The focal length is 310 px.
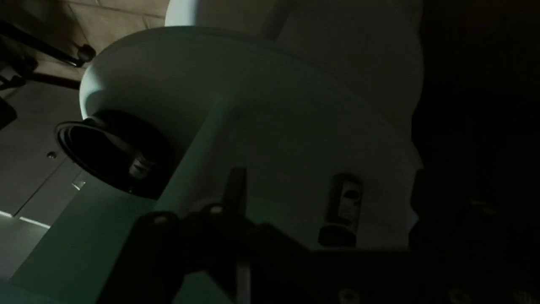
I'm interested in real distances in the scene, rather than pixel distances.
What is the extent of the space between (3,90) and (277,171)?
1.708 meters

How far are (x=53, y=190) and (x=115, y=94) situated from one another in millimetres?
903

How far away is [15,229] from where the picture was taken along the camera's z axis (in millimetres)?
1010

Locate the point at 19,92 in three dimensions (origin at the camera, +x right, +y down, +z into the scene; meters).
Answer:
(-1.216, -0.294, 1.491)

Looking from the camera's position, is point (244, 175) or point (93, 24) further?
point (93, 24)

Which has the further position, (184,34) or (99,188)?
(99,188)

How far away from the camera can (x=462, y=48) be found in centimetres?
89.3

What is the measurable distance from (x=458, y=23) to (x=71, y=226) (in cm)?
101.7

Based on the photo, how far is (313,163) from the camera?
403 millimetres

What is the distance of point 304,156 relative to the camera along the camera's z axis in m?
0.398

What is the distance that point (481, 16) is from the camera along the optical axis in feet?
2.671

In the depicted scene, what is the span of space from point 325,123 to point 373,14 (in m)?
0.287

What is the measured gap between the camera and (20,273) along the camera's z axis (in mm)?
453

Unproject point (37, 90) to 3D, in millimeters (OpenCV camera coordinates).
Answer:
(-1134, -306, 1498)

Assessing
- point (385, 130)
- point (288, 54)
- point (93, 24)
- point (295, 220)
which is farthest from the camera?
point (93, 24)

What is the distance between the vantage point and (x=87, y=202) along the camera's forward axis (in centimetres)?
52.4

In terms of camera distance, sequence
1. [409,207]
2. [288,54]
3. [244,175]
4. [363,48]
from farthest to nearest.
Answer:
[363,48] → [409,207] → [288,54] → [244,175]

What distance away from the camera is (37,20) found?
4.193ft

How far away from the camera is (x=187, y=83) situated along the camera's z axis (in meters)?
0.355

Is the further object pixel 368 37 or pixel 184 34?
pixel 368 37

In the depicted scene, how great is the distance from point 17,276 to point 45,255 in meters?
0.040

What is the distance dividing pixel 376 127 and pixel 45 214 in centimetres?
113.5

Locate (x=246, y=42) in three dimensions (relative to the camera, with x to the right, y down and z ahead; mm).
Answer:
(-25, -104, 292)
